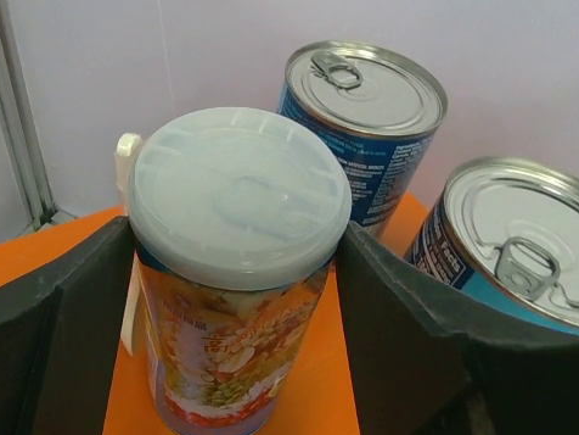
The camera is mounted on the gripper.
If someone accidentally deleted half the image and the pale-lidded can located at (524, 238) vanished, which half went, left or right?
right
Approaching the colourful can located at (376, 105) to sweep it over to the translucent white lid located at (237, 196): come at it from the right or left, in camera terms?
right
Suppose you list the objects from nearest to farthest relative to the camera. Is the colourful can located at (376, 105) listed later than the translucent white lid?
yes
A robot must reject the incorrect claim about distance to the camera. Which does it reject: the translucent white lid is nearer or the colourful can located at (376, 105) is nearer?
the colourful can is nearer
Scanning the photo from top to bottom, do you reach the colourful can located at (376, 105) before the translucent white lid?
yes
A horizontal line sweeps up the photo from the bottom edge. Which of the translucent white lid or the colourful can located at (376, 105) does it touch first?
the translucent white lid
